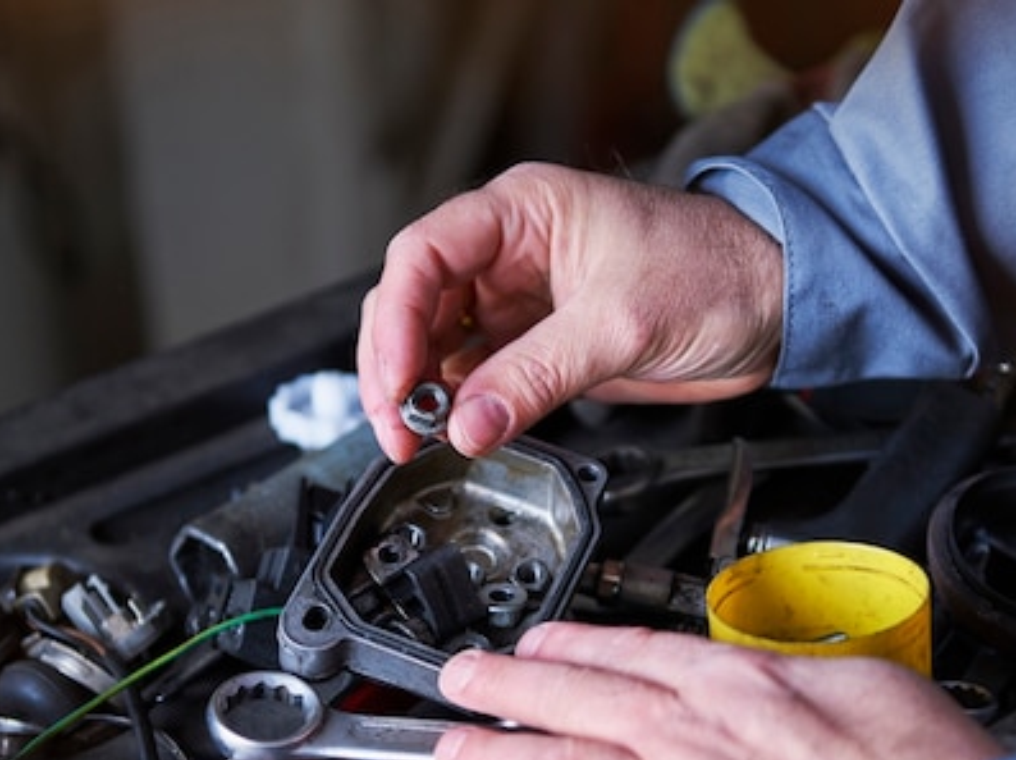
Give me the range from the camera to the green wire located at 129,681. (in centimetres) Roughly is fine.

111 cm

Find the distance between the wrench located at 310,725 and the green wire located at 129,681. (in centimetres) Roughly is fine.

10 cm

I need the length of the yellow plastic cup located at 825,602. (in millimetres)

79 mm

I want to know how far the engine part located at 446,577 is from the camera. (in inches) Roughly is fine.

43 in

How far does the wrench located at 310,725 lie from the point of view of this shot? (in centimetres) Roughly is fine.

104 cm

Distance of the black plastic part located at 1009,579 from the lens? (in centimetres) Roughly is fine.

114 cm

